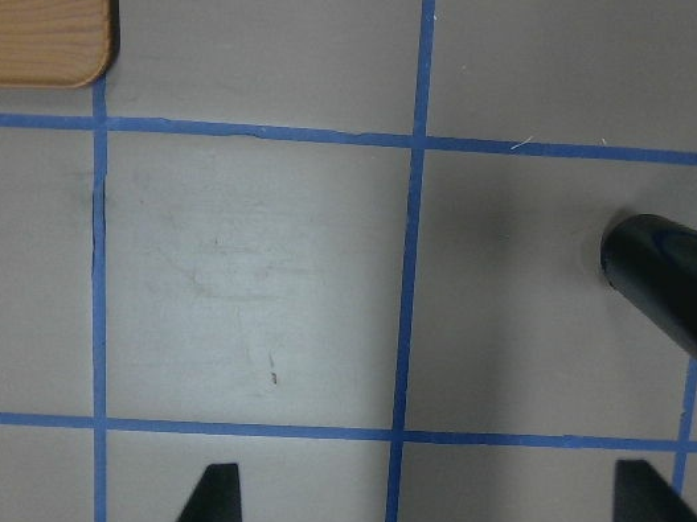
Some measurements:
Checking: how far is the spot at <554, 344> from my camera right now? 0.491m
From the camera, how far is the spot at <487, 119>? 0.464m
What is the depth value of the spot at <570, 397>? 0.498m
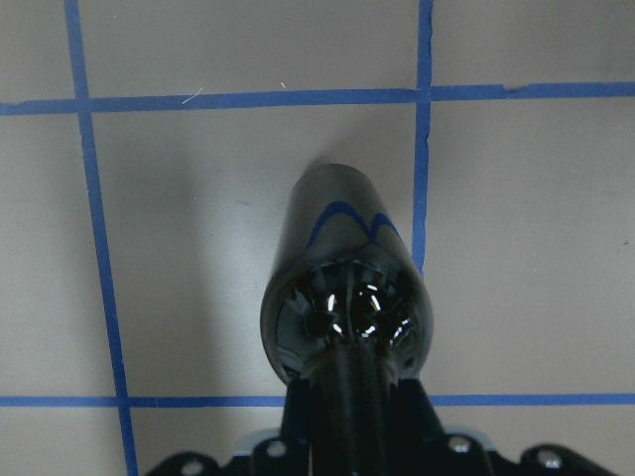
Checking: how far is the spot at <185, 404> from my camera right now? 0.382m
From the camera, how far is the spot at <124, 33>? 0.315m
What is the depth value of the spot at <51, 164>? 0.338m
